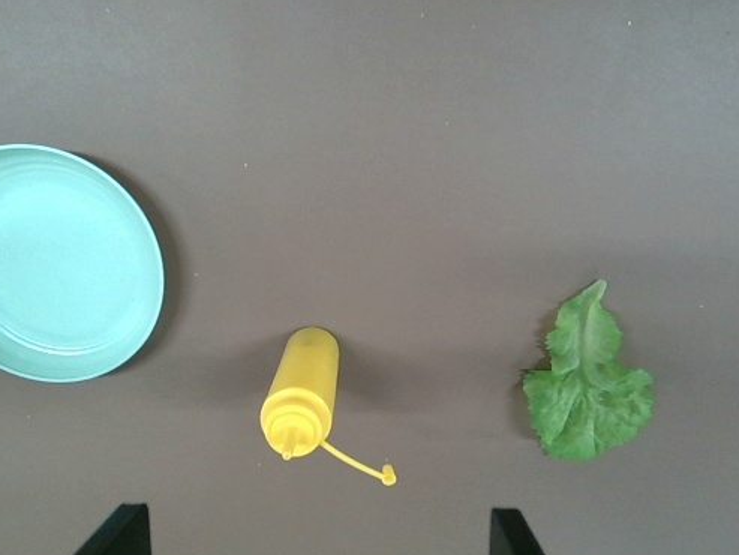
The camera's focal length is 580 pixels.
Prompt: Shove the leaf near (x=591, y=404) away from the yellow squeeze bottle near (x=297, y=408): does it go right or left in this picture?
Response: right

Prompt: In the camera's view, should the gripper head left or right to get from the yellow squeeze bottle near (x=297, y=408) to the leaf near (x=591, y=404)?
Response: right

